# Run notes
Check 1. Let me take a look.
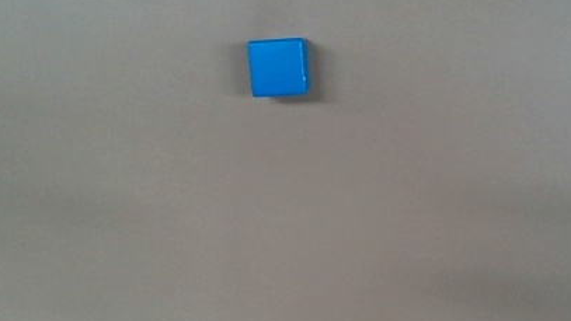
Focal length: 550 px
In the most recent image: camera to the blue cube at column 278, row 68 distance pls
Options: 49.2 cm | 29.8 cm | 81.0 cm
49.2 cm
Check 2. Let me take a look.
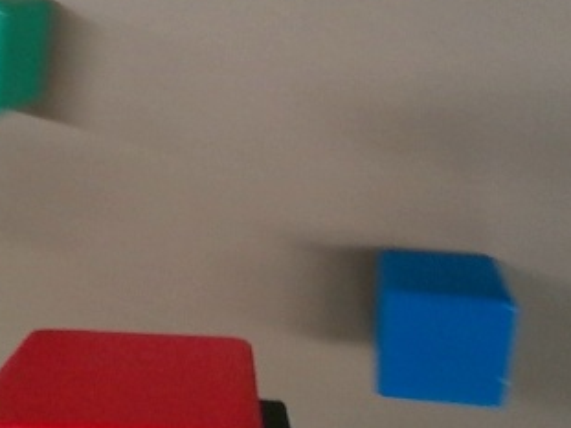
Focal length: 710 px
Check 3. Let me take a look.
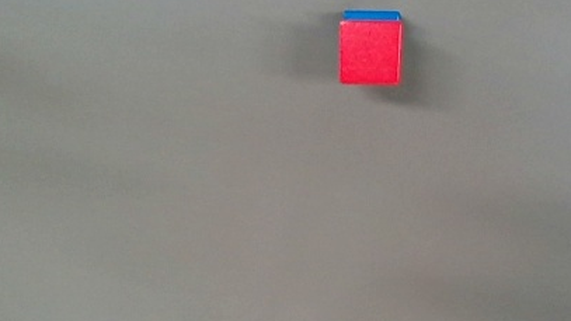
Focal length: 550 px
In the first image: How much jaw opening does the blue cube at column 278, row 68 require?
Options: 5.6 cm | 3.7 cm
5.6 cm
